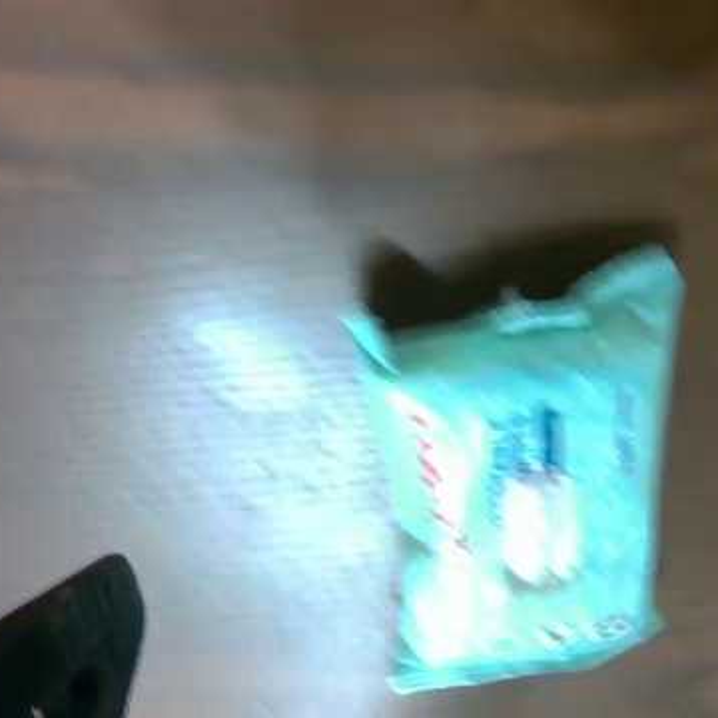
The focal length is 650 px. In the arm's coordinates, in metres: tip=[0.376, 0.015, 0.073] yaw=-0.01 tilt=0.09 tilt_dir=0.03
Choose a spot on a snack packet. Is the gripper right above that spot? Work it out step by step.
Snack packet: pixel (517, 395)
Spot straight below the gripper: (420, 409)
Offset right in the picture ≈ 0.022 m
Offset up in the picture ≈ 0.002 m
Picture right, in the arm's axes = (cos(yaw), sin(yaw)) = (cos(-0.01), sin(-0.01)) = (1.000, -0.010)
Picture up, in the arm's axes = (-sin(yaw), cos(yaw)) = (0.010, 1.000)
Move = offset right × picture right + offset up × picture up = 0.022 × (1.000, -0.010) + 0.002 × (0.010, 1.000) = (0.022, 0.002) m
Target = tip + move = (0.376, 0.015) + (0.022, 0.002) = (0.398, 0.017) m
Distance to move = √(0.022² + 0.002²) = 0.022 m
Lined up (within 0.02 m)? 0.022 ≥ 0.02, so no
